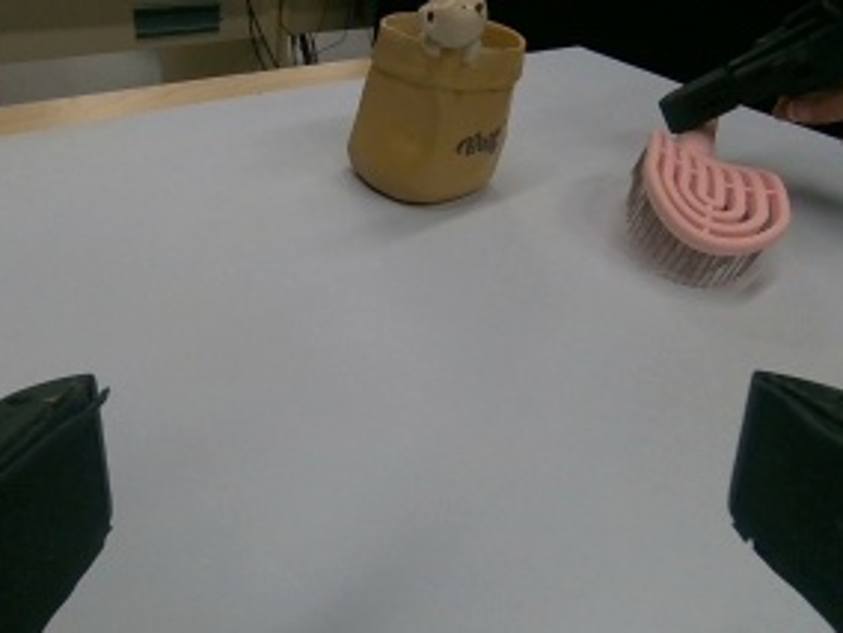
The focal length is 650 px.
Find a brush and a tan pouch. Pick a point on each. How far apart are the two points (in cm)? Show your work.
Brush: pixel (704, 203), depth ≈ 30.7 cm
Tan pouch: pixel (434, 99), depth ≈ 30.3 cm
Offset in the image plane ≈ 13.8 cm
Depth offset = 30.7 - 30.3 = 0.4 cm
Distance = √(offset in the image plane² + depth offset²) = √(13.8² + 0.4²) = 13.8 cm
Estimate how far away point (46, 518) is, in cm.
7.2
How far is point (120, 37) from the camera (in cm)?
137.4
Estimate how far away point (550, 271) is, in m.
0.303
